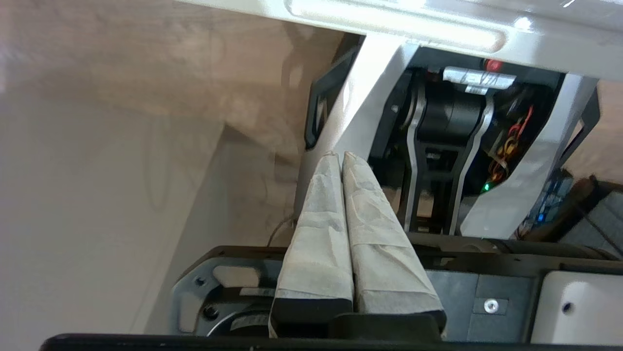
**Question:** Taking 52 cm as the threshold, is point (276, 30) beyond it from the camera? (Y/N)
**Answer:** Y.

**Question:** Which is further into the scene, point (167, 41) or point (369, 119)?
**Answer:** Point (167, 41).

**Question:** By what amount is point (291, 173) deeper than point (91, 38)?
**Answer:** 26.4 cm.

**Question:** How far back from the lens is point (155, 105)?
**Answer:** 89.2 cm.

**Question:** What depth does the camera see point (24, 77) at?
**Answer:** 84.5 cm.

